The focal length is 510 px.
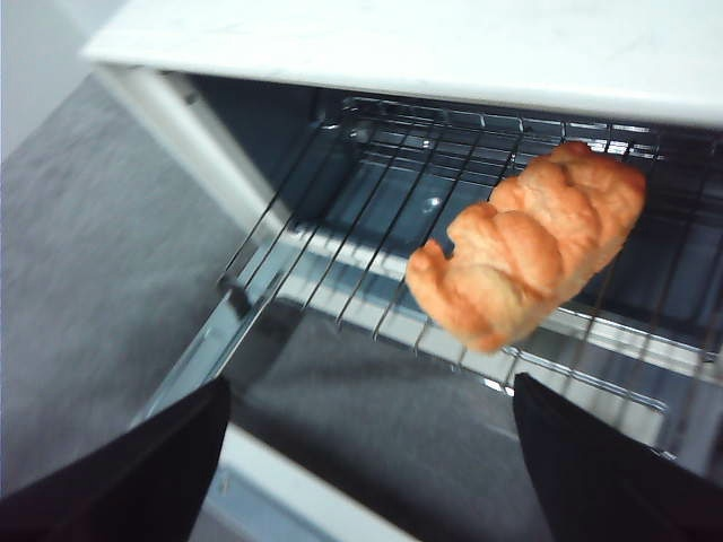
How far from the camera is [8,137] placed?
2.245 ft

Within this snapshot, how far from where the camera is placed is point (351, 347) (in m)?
0.349

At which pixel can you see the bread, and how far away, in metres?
(532, 244), 0.196 metres

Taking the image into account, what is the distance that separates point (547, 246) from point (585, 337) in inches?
3.31

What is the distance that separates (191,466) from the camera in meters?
0.101

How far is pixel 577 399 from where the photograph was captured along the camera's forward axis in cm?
28.5

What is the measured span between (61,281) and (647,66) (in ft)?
1.726

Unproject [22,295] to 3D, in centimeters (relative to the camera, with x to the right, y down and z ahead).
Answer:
(-34.5, 2.6, 50.6)

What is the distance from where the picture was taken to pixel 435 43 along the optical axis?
0.512ft

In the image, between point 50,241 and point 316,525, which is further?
point 50,241

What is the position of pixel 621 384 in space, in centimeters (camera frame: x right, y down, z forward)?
(13.8, 6.3, 28.0)

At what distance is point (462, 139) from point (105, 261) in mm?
354

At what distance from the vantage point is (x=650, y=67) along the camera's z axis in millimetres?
122

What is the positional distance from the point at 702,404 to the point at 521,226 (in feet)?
0.511

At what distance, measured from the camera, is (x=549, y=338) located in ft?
0.909

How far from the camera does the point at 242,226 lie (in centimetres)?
35.8

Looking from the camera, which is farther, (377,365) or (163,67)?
(377,365)

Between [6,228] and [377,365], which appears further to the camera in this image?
[6,228]
